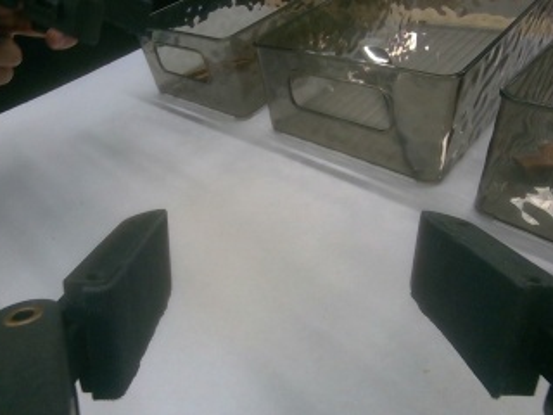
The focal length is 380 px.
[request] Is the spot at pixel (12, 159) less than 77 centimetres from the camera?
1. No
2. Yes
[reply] 2
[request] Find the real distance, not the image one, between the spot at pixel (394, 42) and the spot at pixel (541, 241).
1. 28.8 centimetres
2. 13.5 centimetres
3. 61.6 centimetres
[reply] 1
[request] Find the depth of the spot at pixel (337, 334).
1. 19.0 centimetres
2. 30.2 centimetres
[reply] 1
